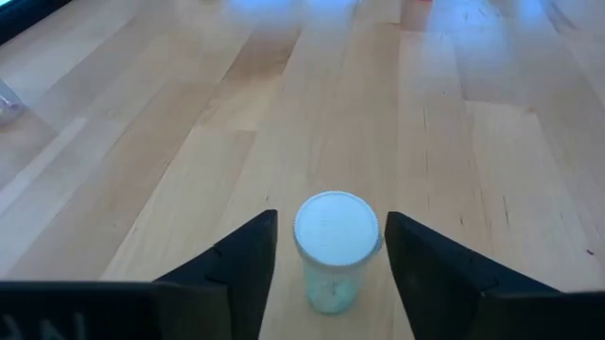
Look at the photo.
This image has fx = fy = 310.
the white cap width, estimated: 1 inch
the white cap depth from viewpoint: 4 inches
